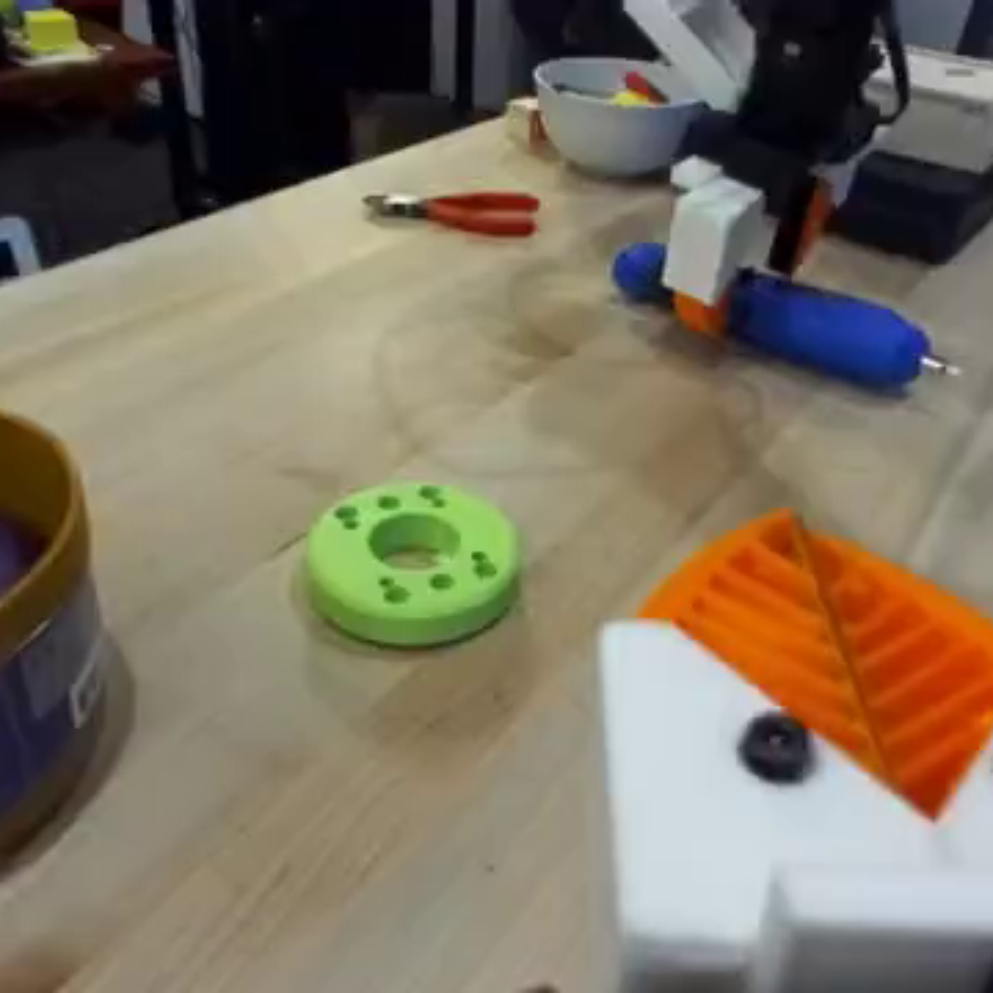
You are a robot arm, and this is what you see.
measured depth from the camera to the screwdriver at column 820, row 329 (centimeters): 58.1
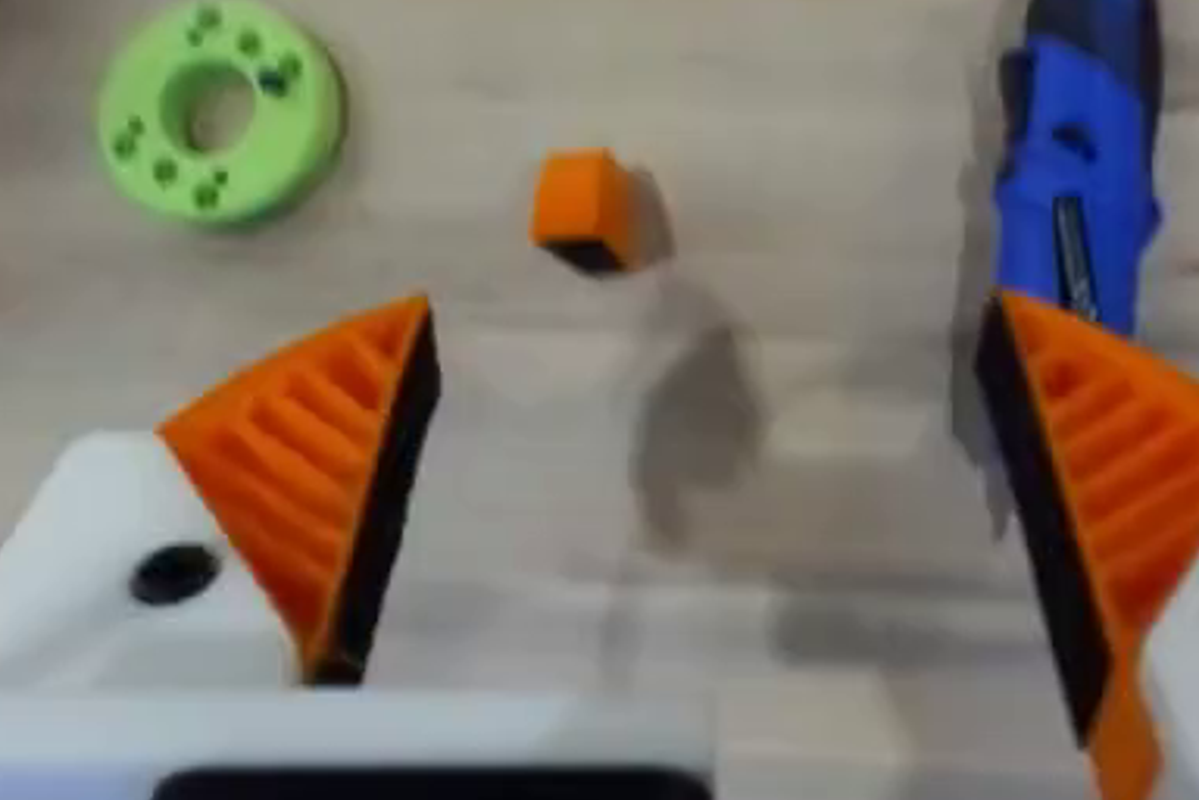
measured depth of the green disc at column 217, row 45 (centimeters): 42.5
